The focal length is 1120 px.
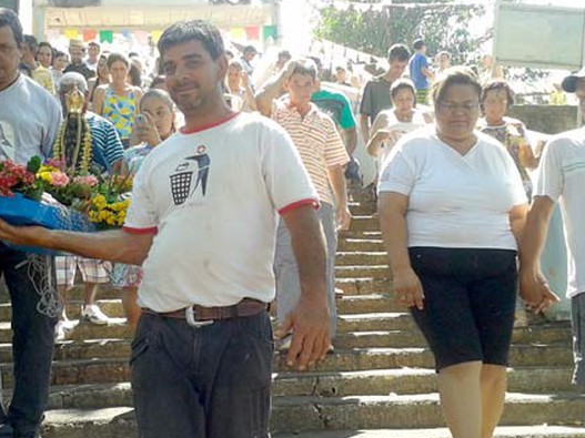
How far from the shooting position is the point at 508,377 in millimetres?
7444

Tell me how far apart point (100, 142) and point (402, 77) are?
6.86 metres

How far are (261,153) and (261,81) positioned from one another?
10564mm

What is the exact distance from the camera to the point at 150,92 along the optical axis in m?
7.36

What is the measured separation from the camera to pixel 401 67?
467 inches

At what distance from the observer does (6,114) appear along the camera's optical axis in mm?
5335

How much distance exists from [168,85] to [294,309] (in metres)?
0.93

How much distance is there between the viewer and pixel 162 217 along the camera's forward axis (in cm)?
393

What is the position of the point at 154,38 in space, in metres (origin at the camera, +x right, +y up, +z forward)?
(-2.65, 3.49, 21.55)

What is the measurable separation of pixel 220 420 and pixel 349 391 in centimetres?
349

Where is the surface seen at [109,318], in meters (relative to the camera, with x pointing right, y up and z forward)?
(-1.33, -0.73, 8.12)

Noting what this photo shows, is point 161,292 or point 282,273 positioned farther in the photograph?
point 282,273

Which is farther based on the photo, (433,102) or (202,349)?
(433,102)

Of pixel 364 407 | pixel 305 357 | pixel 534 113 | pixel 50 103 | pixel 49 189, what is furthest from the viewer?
pixel 534 113

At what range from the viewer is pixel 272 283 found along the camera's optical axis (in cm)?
390

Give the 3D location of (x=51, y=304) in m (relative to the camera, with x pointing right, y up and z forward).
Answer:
(-1.14, -0.40, 5.28)

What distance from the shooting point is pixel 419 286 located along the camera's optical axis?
5.16 m

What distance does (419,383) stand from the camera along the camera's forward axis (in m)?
7.23

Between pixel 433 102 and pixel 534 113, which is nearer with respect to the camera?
pixel 433 102

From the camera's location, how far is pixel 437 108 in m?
5.51

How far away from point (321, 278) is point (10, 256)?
2.18 m

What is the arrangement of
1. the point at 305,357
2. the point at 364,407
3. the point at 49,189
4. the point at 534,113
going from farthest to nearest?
the point at 534,113, the point at 364,407, the point at 49,189, the point at 305,357

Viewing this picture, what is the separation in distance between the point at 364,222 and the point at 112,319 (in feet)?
10.8
